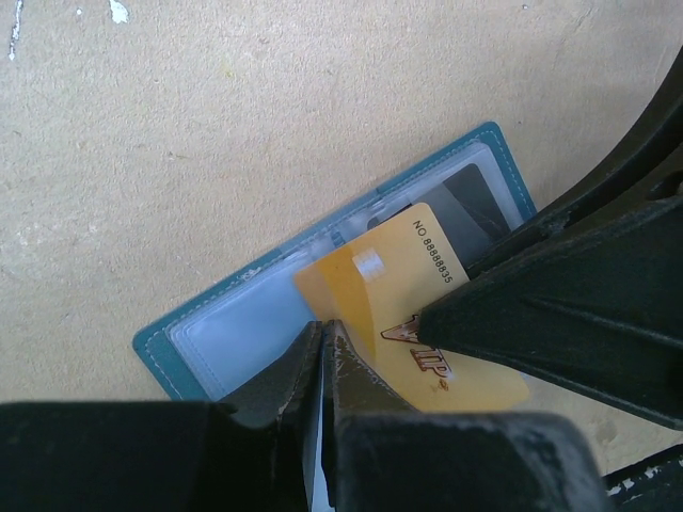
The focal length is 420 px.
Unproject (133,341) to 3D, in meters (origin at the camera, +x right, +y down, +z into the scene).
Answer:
(-0.072, 0.028, 0.139)

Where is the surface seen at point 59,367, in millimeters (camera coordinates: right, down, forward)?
(-94, 35, 134)

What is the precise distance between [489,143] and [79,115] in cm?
14.6

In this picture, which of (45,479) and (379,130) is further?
(379,130)

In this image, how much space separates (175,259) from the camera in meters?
0.141

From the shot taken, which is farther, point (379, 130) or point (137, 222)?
point (379, 130)

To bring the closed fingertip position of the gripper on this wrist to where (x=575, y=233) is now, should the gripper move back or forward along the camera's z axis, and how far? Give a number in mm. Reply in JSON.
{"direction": "back", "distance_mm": 35}

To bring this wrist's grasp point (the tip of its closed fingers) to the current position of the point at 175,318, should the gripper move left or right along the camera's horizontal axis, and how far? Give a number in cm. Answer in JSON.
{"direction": "left", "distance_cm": 5.1}

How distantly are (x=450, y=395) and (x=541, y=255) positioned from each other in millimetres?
66

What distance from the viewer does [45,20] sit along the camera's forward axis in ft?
0.407

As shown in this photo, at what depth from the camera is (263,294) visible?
14.7cm

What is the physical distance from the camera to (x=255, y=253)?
0.149 meters

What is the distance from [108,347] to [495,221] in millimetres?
146

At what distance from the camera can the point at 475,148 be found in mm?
159

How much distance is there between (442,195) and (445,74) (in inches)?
1.97

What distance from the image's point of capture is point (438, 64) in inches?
6.34

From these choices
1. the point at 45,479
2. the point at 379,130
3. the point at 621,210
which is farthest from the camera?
the point at 379,130

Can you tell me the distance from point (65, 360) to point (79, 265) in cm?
3.2

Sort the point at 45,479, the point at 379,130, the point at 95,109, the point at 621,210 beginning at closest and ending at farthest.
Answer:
1. the point at 45,479
2. the point at 621,210
3. the point at 95,109
4. the point at 379,130

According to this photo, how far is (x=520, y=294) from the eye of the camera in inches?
4.87

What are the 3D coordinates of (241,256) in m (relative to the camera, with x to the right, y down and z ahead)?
(-0.037, -0.001, 0.147)

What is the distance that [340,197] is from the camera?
15.5cm

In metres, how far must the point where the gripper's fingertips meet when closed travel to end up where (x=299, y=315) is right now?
0.010

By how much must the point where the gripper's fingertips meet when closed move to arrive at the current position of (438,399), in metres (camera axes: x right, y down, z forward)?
(0.042, 0.027, 0.007)

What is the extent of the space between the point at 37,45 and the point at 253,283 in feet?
0.320

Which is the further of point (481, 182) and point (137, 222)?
point (481, 182)

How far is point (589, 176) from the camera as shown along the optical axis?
5.44 inches
